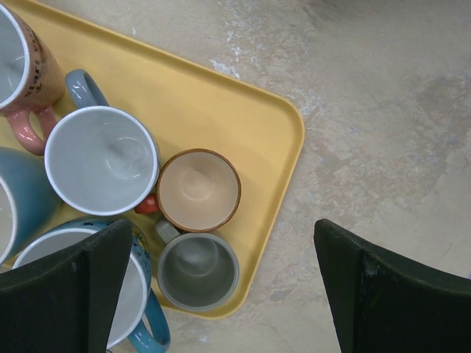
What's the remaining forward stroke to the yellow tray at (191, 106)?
approx. 15.3 centimetres
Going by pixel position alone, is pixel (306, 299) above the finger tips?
no
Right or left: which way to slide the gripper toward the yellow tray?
left
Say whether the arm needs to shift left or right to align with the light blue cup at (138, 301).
left
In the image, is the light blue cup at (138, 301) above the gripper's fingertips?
no
